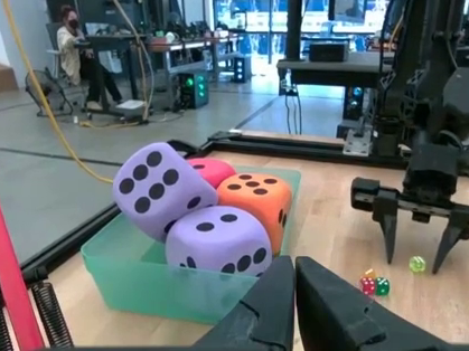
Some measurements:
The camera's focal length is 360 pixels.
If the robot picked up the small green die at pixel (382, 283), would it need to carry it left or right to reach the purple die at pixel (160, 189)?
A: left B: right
A: left
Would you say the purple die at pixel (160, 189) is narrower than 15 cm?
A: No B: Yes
B: Yes
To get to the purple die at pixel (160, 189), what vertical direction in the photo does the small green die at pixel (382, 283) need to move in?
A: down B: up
B: up
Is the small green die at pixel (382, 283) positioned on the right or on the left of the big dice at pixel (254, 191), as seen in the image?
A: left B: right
B: right
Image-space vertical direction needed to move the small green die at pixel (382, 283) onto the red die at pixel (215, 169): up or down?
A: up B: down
A: up
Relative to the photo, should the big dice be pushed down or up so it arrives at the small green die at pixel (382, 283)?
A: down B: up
A: down
